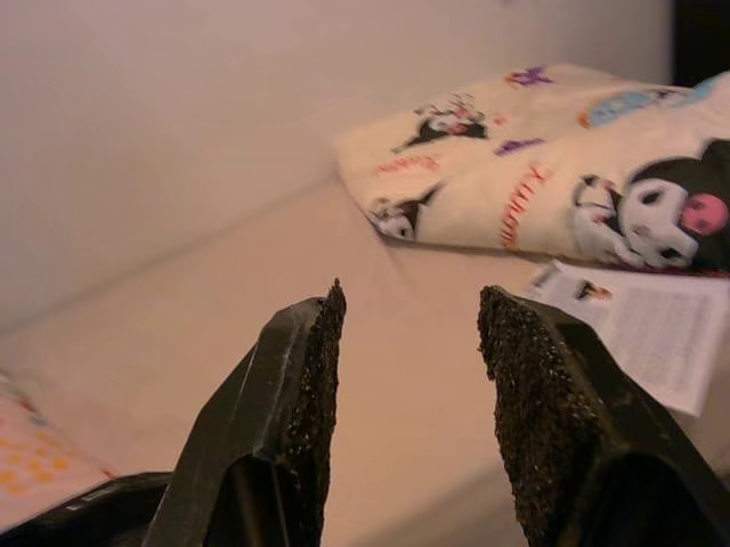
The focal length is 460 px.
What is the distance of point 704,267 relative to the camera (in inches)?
19.79

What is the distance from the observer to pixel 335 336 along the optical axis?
9.7cm

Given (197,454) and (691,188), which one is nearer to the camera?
(197,454)

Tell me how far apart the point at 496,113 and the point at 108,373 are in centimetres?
96.9

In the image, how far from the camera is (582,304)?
55.0 centimetres

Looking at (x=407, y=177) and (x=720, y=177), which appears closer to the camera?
(x=720, y=177)

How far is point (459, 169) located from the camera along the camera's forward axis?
89.1 centimetres

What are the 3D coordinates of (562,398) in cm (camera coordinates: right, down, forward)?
(2.9, 1.9, 6.7)

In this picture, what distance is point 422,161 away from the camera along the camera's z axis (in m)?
0.983

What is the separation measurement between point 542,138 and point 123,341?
908 millimetres

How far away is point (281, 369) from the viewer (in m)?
0.070

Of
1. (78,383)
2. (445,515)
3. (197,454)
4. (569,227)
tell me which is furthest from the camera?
(78,383)

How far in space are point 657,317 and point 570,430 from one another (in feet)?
1.705

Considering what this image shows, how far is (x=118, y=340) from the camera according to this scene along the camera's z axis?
935 mm

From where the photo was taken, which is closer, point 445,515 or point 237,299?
point 445,515

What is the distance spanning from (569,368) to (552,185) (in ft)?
2.042

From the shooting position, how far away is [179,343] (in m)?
0.853

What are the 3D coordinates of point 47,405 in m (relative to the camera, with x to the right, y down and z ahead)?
(-0.580, 0.248, 0.844)

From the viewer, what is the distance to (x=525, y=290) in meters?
0.611

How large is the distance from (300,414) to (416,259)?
731 mm

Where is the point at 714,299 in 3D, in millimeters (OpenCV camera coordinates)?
(362, 31, 476)

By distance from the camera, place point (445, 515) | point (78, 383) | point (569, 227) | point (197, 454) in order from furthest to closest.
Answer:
point (78, 383)
point (569, 227)
point (445, 515)
point (197, 454)

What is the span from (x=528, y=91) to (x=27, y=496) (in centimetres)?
115.8
